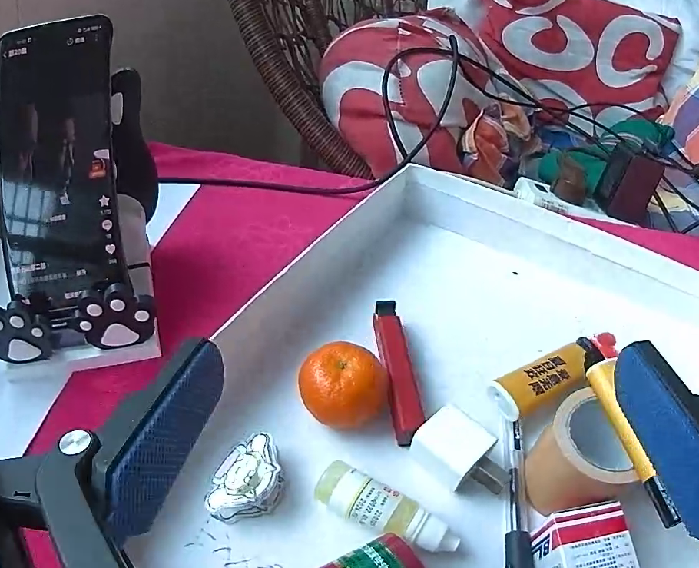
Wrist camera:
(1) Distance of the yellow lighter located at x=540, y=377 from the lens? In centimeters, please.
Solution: 22.0
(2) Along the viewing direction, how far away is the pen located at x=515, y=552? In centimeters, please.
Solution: 16.4
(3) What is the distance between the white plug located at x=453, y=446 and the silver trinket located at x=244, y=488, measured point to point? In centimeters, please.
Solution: 8.7
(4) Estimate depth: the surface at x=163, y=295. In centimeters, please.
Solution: 27.4
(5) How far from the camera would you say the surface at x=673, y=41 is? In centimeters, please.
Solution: 59.1
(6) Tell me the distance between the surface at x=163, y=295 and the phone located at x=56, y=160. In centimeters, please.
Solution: 10.3
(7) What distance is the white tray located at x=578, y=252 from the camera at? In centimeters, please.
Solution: 29.1
